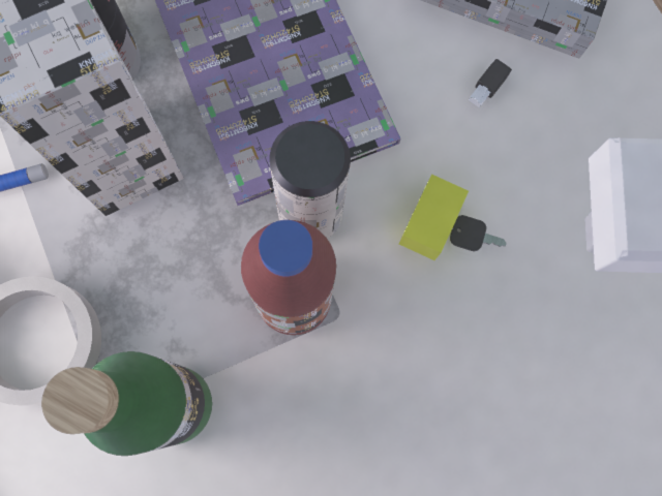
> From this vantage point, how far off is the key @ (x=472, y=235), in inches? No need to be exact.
23 in
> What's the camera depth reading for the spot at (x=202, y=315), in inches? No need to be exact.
22 in
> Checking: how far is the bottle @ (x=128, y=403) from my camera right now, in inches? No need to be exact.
14 in
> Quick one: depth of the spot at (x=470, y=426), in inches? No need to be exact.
21 in
